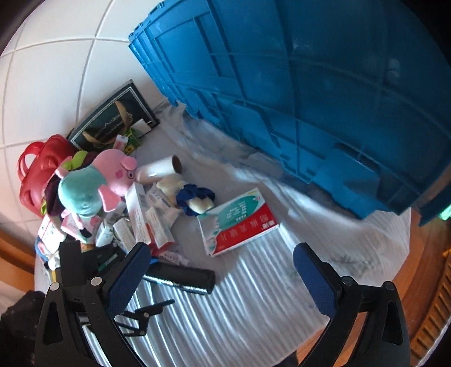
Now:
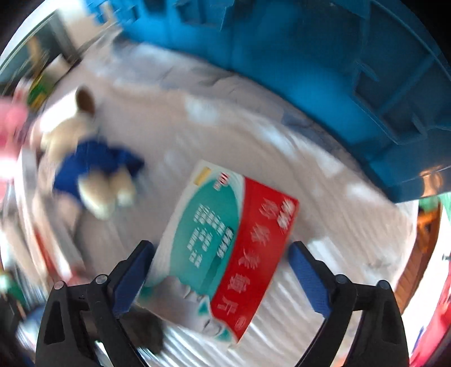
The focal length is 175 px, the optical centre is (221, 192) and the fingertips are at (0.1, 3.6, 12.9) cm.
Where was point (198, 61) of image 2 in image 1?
[238, 142]
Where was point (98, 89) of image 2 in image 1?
[181, 154]
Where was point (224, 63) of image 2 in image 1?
[253, 144]
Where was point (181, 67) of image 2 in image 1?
[230, 145]
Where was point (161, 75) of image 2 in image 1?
[219, 150]
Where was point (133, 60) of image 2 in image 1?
[200, 135]
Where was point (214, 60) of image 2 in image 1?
[247, 142]
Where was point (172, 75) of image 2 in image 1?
[225, 151]
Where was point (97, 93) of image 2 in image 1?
[181, 158]
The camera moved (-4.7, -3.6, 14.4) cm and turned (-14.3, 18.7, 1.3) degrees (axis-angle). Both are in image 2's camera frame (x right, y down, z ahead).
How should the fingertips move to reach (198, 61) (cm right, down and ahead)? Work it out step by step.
Same point in image 1: (238, 142)
Lens distortion: too large to triangulate
Estimated depth ≈ 15.5 cm
Right of the camera ≈ -2.7 cm
Down from the camera ≈ -14.7 cm
Offset = (right, down, depth) - fingertips = (-2.7, -14.7, 15.5) - (0.1, 3.6, 12.9) = (-2.8, -18.3, 2.6) cm
Would the fingertips close on that exact spot? no
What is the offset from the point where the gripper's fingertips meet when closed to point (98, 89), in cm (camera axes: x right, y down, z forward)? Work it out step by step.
Same point in image 1: (181, 154)
Lens distortion: too large to triangulate
Estimated depth ≈ 14.2 cm
Right of the camera ≈ -14.9 cm
Down from the camera ≈ -12.4 cm
Offset = (right, down, depth) - fingertips = (-14.9, -12.4, 14.2) - (0.1, 3.6, 12.9) = (-15.0, -16.0, 1.3) cm
Would the fingertips close on that exact spot? no
